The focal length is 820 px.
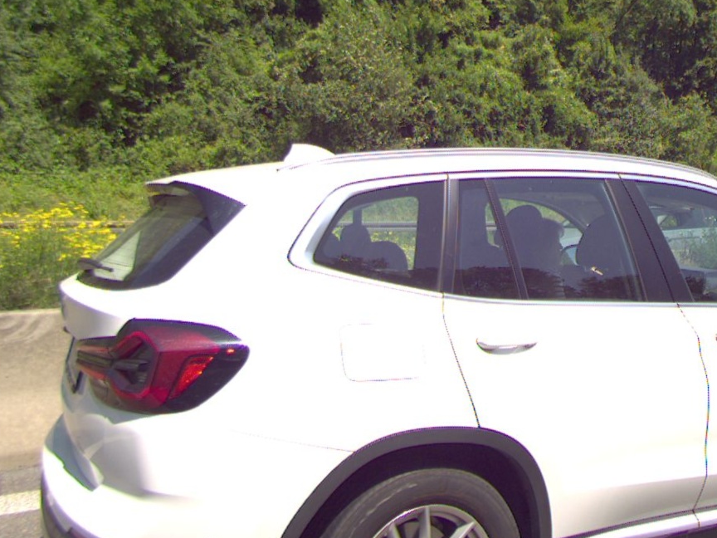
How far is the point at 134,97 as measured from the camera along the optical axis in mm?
34767

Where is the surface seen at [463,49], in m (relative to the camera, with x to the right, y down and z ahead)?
(5.29, -10.64, 40.52)

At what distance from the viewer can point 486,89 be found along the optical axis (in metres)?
38.1

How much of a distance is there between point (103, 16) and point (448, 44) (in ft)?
56.4

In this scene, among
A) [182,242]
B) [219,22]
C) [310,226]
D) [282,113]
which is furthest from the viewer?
[219,22]

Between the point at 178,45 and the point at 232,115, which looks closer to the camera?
the point at 232,115

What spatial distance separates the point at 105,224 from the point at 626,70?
43.6 metres

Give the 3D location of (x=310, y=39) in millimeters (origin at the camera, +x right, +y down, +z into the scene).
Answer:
(-1824, -8792, 32824)

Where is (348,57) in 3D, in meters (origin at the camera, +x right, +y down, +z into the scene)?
(-0.36, -7.83, 31.66)

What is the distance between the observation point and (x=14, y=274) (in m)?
2.50

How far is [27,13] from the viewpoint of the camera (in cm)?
3357

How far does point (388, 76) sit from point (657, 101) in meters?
15.4

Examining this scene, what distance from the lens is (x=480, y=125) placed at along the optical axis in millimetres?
38319

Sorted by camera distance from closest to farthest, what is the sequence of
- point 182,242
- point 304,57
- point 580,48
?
1. point 182,242
2. point 304,57
3. point 580,48

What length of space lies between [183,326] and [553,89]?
126 ft

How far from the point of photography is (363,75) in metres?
32.3

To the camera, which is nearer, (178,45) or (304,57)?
(304,57)

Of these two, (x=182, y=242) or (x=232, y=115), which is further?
(x=232, y=115)

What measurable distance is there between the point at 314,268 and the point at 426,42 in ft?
119

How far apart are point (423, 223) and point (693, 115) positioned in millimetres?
42412

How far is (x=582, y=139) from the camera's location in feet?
130

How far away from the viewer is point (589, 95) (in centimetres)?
4075

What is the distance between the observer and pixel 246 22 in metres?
39.5
